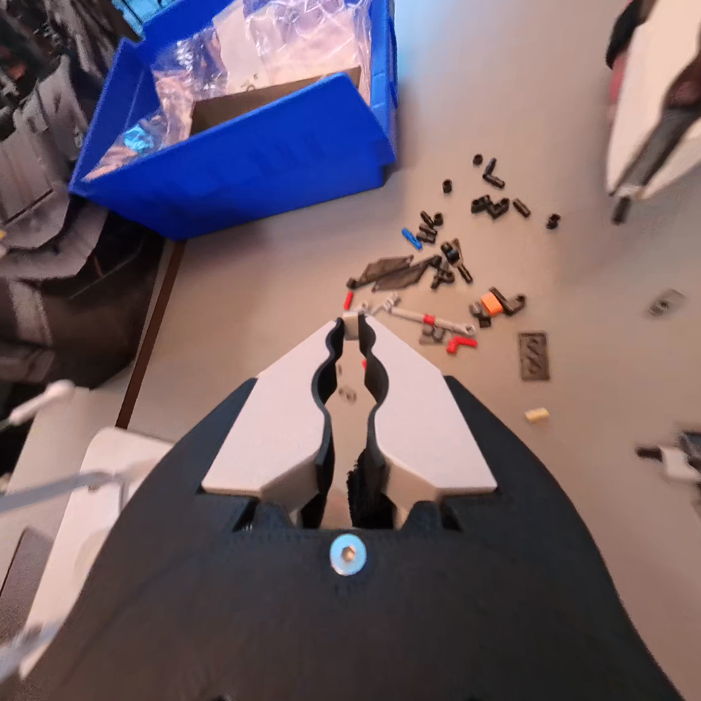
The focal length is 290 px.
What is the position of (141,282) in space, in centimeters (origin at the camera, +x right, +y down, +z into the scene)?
(-24.4, -7.9, 34.3)

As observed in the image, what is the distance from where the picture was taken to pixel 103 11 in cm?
31.2

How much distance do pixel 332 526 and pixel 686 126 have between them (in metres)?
0.283

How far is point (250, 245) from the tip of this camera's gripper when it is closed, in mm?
219

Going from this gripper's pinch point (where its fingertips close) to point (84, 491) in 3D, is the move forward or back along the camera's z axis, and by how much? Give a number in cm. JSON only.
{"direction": "forward", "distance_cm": 14.8}

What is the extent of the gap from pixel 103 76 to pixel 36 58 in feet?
0.197

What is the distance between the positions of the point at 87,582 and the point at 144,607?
0.015 meters

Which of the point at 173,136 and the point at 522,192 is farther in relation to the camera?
the point at 173,136

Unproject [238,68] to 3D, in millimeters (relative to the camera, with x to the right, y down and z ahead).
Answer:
(-118, -297, 310)

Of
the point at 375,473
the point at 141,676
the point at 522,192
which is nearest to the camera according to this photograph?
the point at 141,676

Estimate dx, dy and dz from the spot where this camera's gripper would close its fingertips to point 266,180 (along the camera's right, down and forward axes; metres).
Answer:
(-0.075, -0.136, 0.110)

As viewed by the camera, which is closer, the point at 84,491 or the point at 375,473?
the point at 375,473

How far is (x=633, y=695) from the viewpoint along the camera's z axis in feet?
0.120

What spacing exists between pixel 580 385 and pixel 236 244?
1.087 ft

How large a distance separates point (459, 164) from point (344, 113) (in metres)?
0.108

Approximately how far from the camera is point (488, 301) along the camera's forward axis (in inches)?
8.02

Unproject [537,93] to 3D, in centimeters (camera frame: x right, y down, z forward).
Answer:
(15.3, -20.9, 24.0)

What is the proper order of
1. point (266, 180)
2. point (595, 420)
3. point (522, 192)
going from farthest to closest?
1. point (266, 180)
2. point (522, 192)
3. point (595, 420)

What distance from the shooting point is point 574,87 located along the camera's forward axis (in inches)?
9.05

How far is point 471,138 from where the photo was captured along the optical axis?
0.251m

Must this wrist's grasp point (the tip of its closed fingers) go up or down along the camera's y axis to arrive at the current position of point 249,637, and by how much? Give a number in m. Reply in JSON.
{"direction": "down", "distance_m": 0.055}

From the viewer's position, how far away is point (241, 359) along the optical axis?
10.98 inches

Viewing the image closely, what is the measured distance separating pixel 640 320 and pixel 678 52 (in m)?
0.125

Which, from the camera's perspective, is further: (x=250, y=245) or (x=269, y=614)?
(x=250, y=245)

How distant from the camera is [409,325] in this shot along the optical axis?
0.228 m

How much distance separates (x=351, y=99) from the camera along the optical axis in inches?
7.45

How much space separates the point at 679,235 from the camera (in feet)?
0.592
